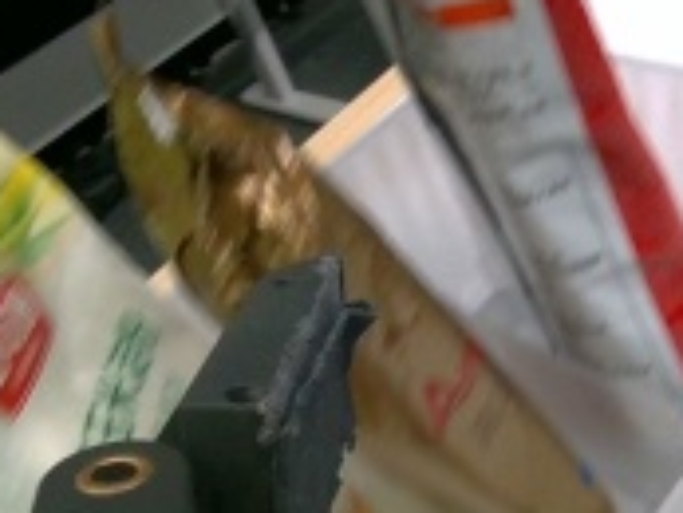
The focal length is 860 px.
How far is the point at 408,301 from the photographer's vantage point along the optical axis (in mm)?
167

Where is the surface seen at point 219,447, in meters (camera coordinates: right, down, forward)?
(-0.010, 0.016, 0.073)

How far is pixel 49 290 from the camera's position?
0.197 m

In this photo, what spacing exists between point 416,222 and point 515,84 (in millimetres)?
158

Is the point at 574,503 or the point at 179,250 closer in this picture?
the point at 179,250

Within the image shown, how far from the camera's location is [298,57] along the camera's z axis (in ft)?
7.027

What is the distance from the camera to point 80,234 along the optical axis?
21.9 cm

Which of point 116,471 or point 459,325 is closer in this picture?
point 116,471

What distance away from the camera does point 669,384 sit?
20.4 centimetres

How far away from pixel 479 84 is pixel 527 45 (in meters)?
0.012

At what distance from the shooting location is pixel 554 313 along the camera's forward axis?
204mm

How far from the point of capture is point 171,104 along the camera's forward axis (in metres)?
0.163

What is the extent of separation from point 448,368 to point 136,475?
0.365 feet

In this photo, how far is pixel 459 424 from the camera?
17.8 cm

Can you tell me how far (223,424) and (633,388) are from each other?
160 millimetres

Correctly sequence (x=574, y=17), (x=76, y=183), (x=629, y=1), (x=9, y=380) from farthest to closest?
(x=76, y=183) > (x=629, y=1) > (x=9, y=380) > (x=574, y=17)

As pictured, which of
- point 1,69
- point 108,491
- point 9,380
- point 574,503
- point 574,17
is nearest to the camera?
point 108,491

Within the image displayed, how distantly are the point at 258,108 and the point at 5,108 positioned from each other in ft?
1.784

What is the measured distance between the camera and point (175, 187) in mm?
163

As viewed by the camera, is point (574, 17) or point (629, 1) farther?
point (629, 1)

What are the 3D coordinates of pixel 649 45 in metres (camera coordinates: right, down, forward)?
(0.164, -0.113, 0.439)

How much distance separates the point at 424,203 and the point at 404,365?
0.152 m

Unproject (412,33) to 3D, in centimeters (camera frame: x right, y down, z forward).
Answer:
(1.4, -4.2, 16.2)
